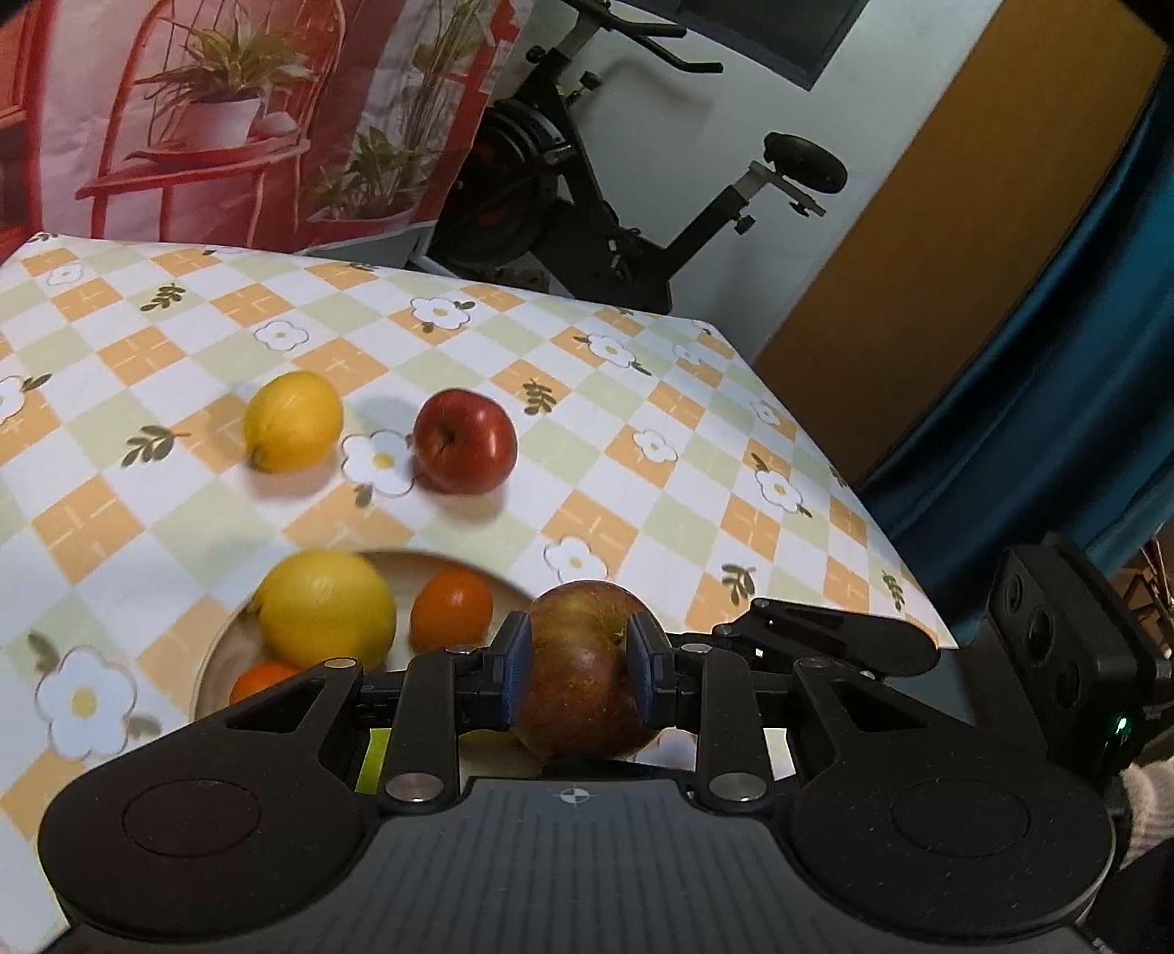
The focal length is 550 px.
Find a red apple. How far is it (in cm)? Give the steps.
Pixel: (462, 435)
Endpoints: (412, 441), (516, 441)
Size in pixels = 516 - 412 = 104 px
Physical size: about 6.3 cm
Distance from the camera = focal length * physical size / size in pixels = 550 * 6.3 / 104 = 33.3 cm
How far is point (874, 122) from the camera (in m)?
1.02
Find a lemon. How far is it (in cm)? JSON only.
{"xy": [295, 415], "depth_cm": 26.5}
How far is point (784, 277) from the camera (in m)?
1.37
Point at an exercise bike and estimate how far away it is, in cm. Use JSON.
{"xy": [507, 210], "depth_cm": 129.9}
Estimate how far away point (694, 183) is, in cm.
131.8
